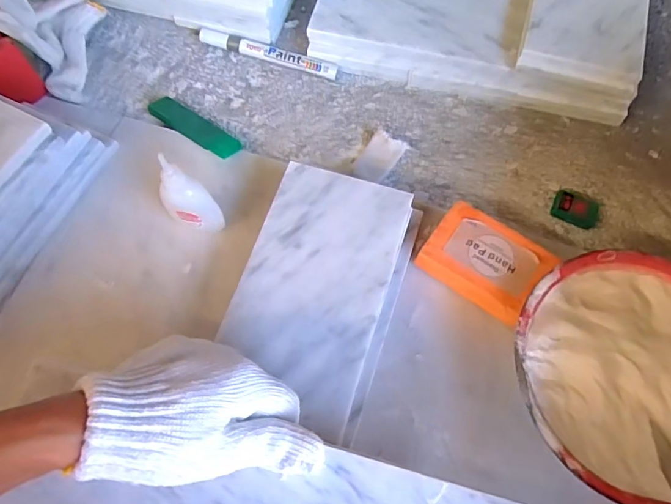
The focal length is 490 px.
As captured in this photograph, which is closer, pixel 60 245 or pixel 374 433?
pixel 374 433

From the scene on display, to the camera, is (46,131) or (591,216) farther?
(591,216)

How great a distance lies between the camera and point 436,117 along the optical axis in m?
0.476

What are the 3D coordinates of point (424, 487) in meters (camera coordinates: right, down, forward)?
(0.050, 0.133, 0.275)

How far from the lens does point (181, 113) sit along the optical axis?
45.7 centimetres

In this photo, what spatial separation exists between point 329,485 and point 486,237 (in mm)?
215

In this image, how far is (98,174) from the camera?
0.426 meters

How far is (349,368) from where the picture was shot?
1.090ft

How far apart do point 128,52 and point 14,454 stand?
1.376 ft

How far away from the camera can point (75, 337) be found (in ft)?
1.179

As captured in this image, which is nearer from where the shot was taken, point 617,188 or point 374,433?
point 374,433

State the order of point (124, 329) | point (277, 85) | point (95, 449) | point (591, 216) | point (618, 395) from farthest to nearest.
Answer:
point (277, 85) → point (591, 216) → point (124, 329) → point (618, 395) → point (95, 449)

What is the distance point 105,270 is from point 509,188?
0.354m

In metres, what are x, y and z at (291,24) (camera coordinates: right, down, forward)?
(-0.047, -0.244, 0.525)

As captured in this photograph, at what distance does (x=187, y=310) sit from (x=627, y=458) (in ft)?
1.066

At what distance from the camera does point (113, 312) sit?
37.5 cm

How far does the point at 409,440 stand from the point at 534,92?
13.17 inches

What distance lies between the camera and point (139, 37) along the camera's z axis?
0.516m

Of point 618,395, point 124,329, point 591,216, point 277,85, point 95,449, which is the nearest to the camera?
point 95,449

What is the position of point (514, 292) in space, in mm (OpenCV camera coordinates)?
(133, 30, 361)

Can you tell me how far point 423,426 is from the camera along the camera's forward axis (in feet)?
1.161

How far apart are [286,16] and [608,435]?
0.483 m

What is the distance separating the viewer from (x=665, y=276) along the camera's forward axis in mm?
357
